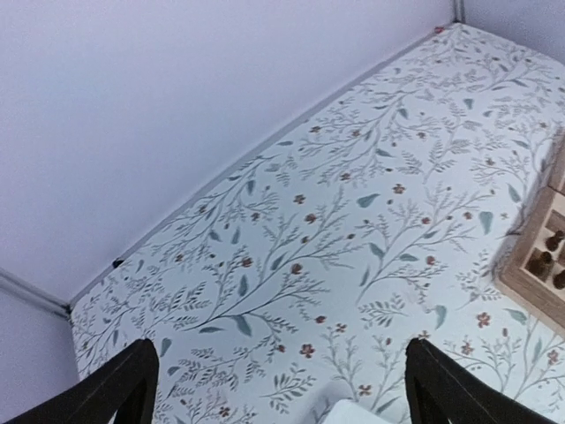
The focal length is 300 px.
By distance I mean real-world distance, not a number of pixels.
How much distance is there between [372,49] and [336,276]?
47.5 cm

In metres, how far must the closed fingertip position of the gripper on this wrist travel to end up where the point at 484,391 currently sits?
0.07

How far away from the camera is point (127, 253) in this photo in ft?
1.73

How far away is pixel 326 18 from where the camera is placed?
462 millimetres

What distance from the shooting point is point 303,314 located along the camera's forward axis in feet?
1.11

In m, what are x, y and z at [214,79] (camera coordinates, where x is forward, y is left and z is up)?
(0.444, 0.103, 0.203)

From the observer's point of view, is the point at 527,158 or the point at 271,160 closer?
the point at 527,158

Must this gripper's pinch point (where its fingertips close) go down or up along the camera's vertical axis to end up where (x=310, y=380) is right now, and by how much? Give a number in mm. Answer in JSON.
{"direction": "down", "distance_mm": 136}

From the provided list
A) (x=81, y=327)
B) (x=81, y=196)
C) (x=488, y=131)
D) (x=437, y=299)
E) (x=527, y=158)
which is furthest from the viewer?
(x=81, y=327)

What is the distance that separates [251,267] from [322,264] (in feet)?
0.33

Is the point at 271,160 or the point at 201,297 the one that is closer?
the point at 201,297

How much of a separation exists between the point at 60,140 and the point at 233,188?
0.972ft

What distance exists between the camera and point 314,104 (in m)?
0.56

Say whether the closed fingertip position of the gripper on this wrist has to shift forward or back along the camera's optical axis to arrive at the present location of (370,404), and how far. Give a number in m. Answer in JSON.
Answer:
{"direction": "forward", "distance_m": 0.159}

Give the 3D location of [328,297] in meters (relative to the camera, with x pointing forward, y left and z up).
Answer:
(0.339, -0.057, -0.105)

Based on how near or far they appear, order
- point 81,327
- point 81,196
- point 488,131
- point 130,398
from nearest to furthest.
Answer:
point 130,398 → point 488,131 → point 81,196 → point 81,327

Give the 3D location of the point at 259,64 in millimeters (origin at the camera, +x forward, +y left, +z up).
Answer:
(463, 34, 237)

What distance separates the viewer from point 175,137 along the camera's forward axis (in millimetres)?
468

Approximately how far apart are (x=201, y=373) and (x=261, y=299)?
5.02 inches

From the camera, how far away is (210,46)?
406 mm

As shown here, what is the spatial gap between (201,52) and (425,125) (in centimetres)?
36.2

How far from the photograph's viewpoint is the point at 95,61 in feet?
1.09

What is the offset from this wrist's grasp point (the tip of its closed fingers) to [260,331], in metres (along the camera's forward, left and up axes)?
(0.251, 0.023, -0.099)

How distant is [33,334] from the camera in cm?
42.0

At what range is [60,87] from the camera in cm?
32.3

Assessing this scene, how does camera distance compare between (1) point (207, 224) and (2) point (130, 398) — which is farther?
(1) point (207, 224)
